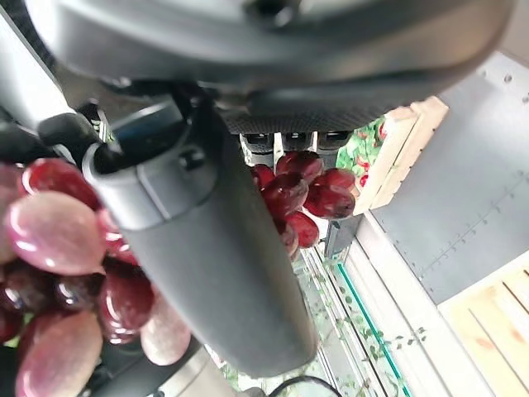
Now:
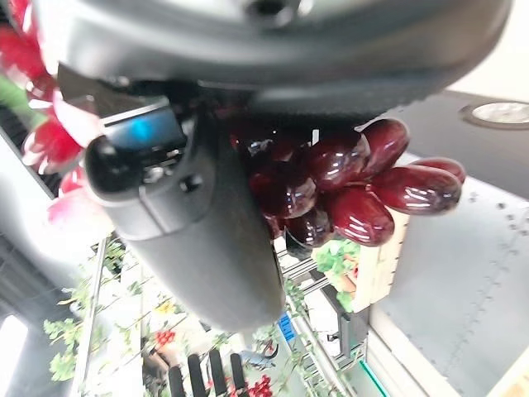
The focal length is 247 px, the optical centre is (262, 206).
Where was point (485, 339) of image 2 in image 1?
[474, 248]
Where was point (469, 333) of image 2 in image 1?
[459, 242]
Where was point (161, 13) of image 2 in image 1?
on the gripper
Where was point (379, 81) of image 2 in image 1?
on the gripper
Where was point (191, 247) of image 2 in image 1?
moved
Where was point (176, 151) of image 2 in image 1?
moved
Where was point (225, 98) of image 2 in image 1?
on the gripper
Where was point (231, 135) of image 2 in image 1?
moved
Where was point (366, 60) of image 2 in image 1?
on the gripper
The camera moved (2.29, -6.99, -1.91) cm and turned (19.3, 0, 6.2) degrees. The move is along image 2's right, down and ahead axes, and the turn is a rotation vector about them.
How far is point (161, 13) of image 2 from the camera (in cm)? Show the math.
In image 1: it moves with the camera, so can't triangulate
Estimated depth ≈ 3.9 cm
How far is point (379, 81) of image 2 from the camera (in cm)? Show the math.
In image 1: it moves with the camera, so can't triangulate
Estimated depth ≈ 5.2 cm
